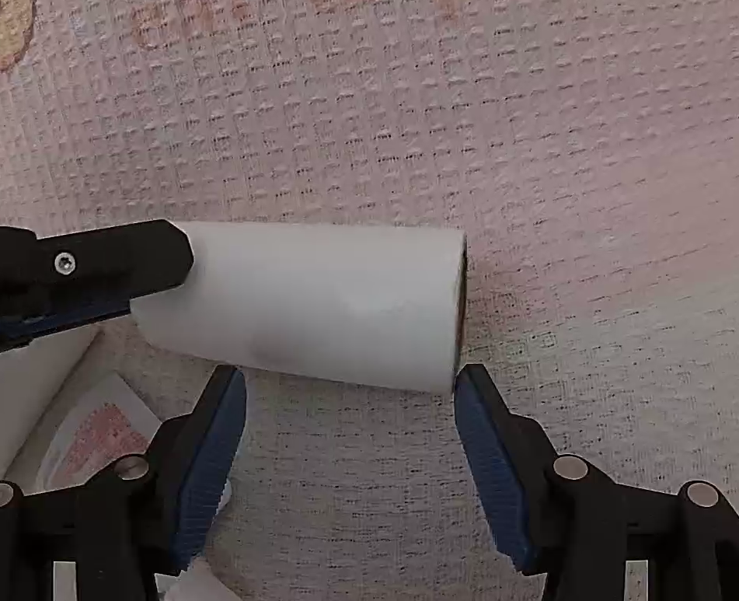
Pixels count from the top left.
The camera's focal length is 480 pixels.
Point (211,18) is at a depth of 14.0cm.
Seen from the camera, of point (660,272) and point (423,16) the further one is point (423,16).
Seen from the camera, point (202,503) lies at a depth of 8.2cm.
